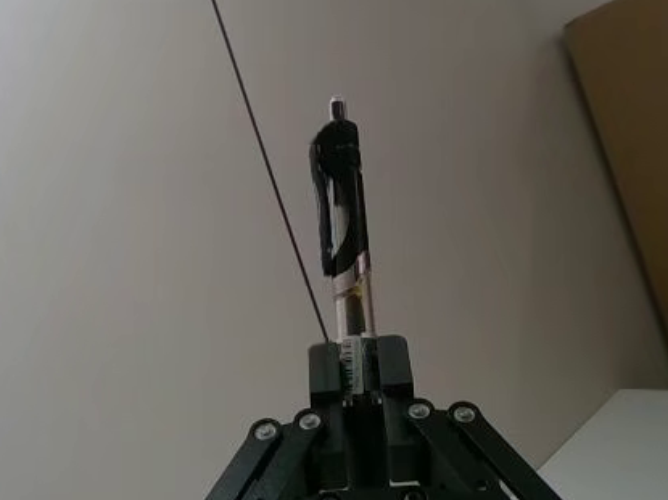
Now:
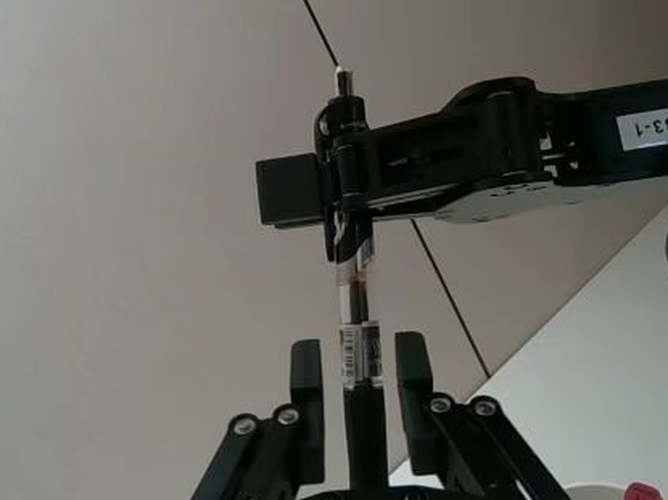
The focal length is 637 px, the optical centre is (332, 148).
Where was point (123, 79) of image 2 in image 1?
[90, 234]
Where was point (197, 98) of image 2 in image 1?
[157, 261]
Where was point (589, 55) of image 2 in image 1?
[523, 262]
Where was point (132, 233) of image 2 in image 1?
[68, 393]
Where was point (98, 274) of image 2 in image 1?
[24, 434]
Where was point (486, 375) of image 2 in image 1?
out of view
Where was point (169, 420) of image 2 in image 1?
out of view
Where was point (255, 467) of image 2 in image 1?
on the gripper
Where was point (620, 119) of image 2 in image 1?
moved
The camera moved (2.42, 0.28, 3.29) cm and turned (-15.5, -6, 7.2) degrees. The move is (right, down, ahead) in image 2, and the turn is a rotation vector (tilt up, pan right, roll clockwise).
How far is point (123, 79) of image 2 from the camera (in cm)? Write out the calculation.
Match in image 1: (90, 234)
Lens distortion: small
Corrected for the turn = (90, 234) rotated by (15.5, 6, -7.2) degrees = (166, 86)
Parallax in x = 166 - 123 = 43 px
Pixels from centre = 166 - 332 = -166 px
Depth = (focal length * move right - pixels from centre * move ahead) / parallax = (637 * 2.42 - (-166) * 3.29) / 43 = (1541.54 - (-546.14)) / 43 = 2087.68 / 43 = 48.6 cm
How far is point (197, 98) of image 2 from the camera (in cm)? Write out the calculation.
Match in image 1: (157, 261)
Lens distortion: small
Corrected for the turn = (157, 261) rotated by (15.5, 6, -7.2) degrees = (233, 103)
Parallax in x = 233 - 197 = 36 px
Pixels from centre = 233 - 332 = -99 px
Depth = (focal length * move right - pixels from centre * move ahead) / parallax = (637 * 2.42 - (-99) * 3.29) / 36 = (1541.54 - (-325.71)) / 36 = 1867.25 / 36 = 51.9 cm
